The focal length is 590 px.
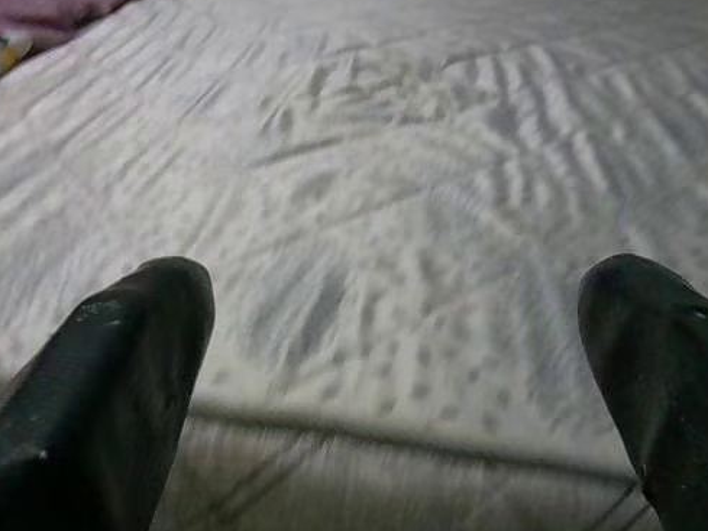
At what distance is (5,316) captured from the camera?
0.32m

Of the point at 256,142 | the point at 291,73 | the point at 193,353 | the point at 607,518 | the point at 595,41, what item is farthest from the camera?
the point at 595,41

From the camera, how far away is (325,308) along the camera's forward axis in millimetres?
324

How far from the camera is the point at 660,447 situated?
0.08 metres

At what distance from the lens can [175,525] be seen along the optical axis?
0.27 meters

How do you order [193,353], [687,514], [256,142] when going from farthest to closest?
[256,142], [193,353], [687,514]

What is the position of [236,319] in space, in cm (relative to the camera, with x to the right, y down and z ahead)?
(-6.3, 2.9, 31.6)

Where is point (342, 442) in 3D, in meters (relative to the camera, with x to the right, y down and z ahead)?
(-0.005, 0.079, 0.264)

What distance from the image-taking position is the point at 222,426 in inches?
10.58

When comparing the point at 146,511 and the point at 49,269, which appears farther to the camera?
the point at 49,269

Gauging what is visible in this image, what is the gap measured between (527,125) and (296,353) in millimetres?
337

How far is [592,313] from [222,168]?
0.39 metres

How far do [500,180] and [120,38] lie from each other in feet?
1.64

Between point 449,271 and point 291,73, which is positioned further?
point 291,73

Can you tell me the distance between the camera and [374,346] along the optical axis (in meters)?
0.30

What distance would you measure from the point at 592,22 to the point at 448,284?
63.7 centimetres

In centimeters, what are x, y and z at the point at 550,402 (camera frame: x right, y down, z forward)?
(9.3, 6.5, 27.7)

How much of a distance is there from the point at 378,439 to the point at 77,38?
63.7 cm

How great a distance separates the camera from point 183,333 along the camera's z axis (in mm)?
89

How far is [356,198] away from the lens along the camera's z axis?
0.41 metres

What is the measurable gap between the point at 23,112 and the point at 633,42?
69.8 cm

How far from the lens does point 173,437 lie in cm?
8.6
